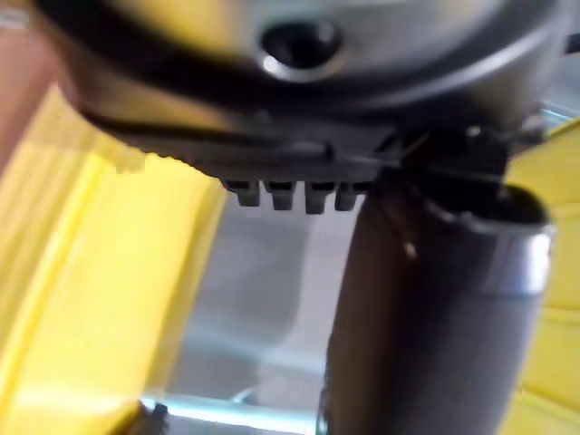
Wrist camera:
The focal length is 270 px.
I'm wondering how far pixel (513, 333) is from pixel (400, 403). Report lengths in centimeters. 2.6
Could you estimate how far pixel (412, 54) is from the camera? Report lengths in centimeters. 4.7
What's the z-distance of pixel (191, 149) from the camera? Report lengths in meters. 0.061
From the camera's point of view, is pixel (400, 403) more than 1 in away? Yes
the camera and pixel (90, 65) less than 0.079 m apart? Yes
